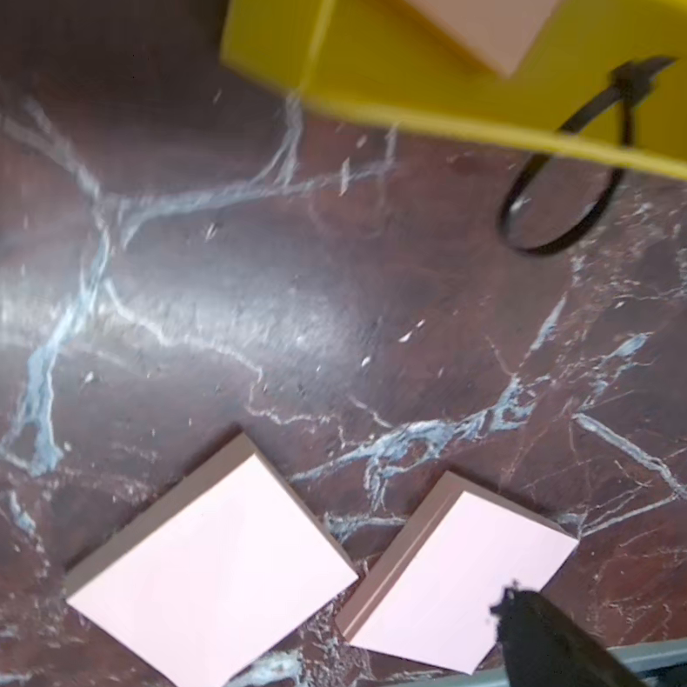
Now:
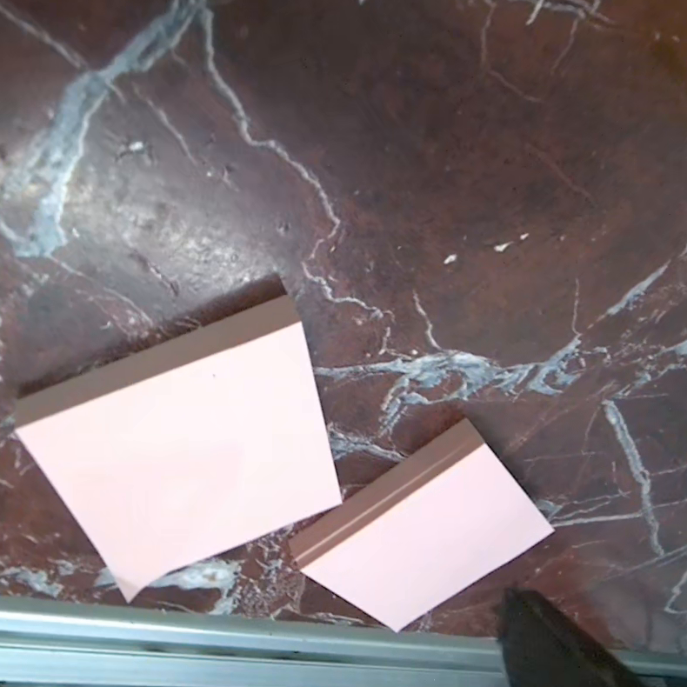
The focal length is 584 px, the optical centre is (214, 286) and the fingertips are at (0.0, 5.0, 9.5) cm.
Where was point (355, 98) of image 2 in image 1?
[233, 288]
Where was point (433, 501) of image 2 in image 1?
[444, 549]
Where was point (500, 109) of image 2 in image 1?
[351, 251]
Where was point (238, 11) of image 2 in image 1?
[126, 273]
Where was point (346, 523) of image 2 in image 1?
[375, 590]
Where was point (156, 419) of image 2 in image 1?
[173, 559]
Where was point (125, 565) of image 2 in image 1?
[191, 681]
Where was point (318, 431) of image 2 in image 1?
[306, 527]
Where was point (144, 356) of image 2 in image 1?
[148, 514]
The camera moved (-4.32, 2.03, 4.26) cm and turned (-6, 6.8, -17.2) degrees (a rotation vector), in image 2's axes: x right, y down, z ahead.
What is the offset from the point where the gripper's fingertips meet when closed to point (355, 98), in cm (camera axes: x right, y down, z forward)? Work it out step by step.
Same point in image 1: (233, 288)
Lens distortion: small
With the camera's turn undone = (233, 288) rotated by (6, -6.8, 17.2) degrees = (172, 223)
Disparity in x = 172 − 355 = -183 px
Pixels from centre = 172 − 214 = -42 px
Depth = (focal length × move right − pixels from centre × move ahead) ÷ disparity = (584 × (-4.32) − (-42) × 4.26) ÷ (-183) = (-2522.88 − (-178.92)) ÷ (-183) = -2343.96 ÷ (-183) = 12.8 cm
Right of the camera ≈ 3.1 cm
Down from the camera ≈ -3.8 cm
Offset = (right, down, depth) − fingertips = (3.1, -3.8, 12.8) − (0.0, 5.0, 9.5) = (3.1, -8.8, 3.3) cm
Is that point where the fingertips would close? no
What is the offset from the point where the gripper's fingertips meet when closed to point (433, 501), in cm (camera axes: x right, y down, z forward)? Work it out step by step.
Same point in image 1: (444, 549)
Lens distortion: small
With the camera's turn undone = (444, 549) rotated by (6, -6.8, 17.2) degrees = (288, 514)
Disparity in x = 288 − 433 = -145 px
Pixels from centre = 288 − 214 = 74 px
Depth = (focal length × move right − pixels from centre × move ahead) ÷ disparity = (584 × (-4.32) − 74 × 4.26) ÷ (-145) = (-2522.88 − 315.24) ÷ (-145) = -2838.12 ÷ (-145) = 19.6 cm
Right of the camera ≈ 7.3 cm
Down from the camera ≈ 6.8 cm
Offset = (right, down, depth) − fingertips = (7.3, 6.8, 19.6) − (0.0, 5.0, 9.5) = (7.3, 1.8, 10.1) cm
Is that point where the fingertips would close? no
